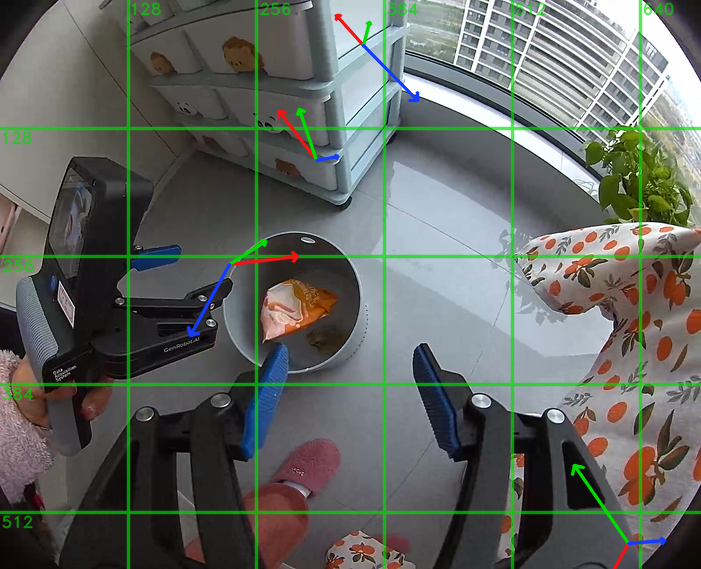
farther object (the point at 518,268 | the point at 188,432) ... point at 518,268
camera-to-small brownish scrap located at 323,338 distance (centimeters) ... 60.8
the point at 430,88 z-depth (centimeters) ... 63.9
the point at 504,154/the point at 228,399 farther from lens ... point at 504,154
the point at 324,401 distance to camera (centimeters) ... 61.0
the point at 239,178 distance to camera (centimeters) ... 78.5
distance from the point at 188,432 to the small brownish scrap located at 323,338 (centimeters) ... 55.3
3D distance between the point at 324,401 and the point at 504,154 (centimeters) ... 84.6
